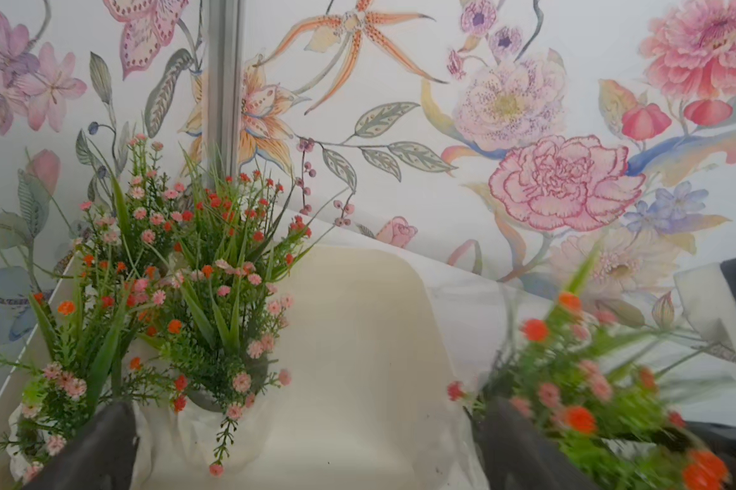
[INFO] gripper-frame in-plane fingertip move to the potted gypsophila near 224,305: left 6.3 centimetres / down 12.8 centimetres
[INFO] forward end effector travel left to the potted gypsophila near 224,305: 18.0 centimetres
